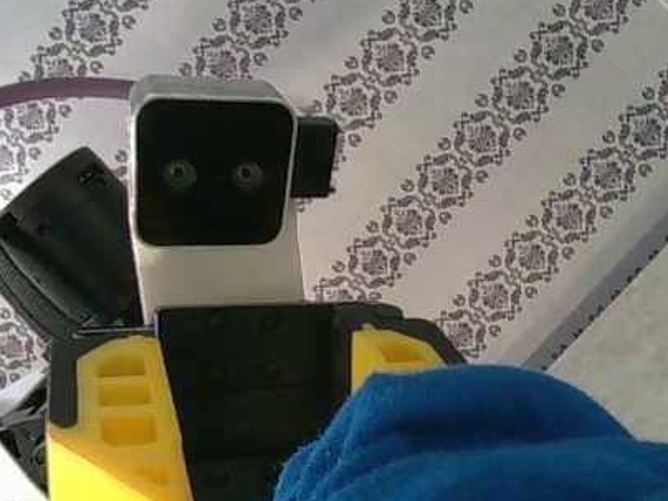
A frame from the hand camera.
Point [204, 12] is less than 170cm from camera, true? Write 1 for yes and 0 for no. 1
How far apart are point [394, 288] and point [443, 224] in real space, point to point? 9.2cm
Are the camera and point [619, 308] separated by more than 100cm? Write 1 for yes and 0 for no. 0
